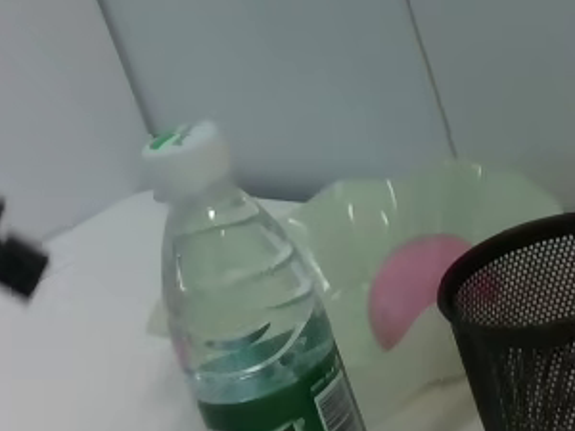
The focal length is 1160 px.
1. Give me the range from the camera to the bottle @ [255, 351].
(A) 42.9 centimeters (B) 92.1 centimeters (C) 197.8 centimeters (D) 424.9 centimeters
(A)
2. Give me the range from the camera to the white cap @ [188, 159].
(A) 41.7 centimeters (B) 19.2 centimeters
(A)
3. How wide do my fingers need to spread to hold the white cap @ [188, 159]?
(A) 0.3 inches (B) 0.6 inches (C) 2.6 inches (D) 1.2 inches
(D)
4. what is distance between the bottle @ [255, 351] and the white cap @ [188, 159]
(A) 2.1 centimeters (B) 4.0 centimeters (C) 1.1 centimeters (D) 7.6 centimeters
(D)
